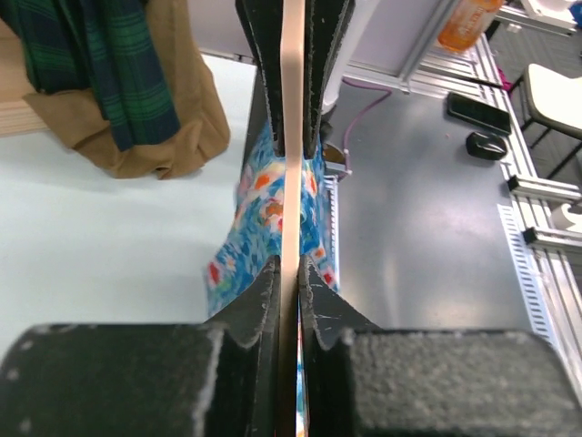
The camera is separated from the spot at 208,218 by 22 inches.
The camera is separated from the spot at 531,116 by 61 inches.
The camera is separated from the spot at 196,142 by 23 inches.
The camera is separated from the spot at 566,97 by 64 inches.
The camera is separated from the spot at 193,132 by 23 inches.
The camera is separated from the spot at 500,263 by 25 inches.
